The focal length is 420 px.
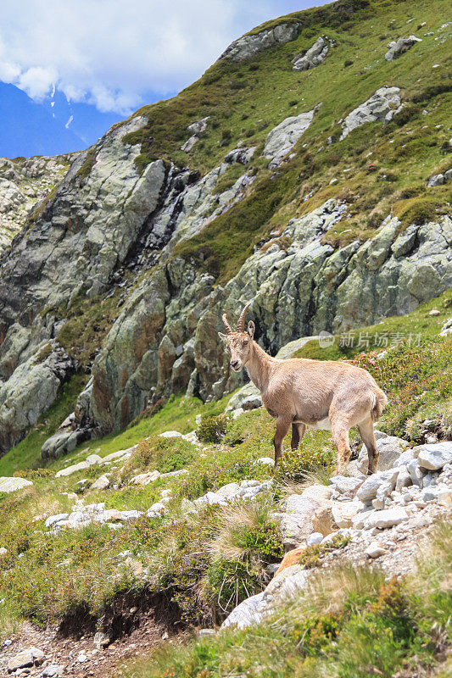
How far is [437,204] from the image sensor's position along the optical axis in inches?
1020

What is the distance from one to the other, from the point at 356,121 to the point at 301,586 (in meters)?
50.3

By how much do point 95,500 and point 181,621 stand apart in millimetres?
8633

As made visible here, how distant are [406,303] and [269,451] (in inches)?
615

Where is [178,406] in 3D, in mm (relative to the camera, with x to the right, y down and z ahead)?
(-4019, 5705, 35938)

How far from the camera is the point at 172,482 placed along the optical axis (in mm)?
13156

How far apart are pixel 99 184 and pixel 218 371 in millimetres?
49720

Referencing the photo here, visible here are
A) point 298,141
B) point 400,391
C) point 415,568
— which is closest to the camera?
point 415,568

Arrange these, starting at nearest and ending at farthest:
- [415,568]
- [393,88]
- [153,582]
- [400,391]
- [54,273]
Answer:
[415,568] < [153,582] < [400,391] < [393,88] < [54,273]

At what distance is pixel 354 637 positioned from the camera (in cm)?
352

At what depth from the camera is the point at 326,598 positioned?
13.5 ft

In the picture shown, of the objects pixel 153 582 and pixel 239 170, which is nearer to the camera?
pixel 153 582

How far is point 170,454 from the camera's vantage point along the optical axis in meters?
17.3

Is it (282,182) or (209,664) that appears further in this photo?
(282,182)

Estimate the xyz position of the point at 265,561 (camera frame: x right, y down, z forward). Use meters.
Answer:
(0.59, 3.30, 6.29)

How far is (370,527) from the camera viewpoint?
17.2 ft

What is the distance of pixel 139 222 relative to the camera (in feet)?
205

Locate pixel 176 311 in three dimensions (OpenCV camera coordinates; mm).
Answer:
(-4810, -2695, 41531)

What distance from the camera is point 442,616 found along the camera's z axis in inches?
128

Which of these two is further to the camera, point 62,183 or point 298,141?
point 62,183

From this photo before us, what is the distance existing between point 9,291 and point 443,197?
68.6m

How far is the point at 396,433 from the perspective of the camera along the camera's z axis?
934 cm

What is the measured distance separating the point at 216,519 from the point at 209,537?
304mm
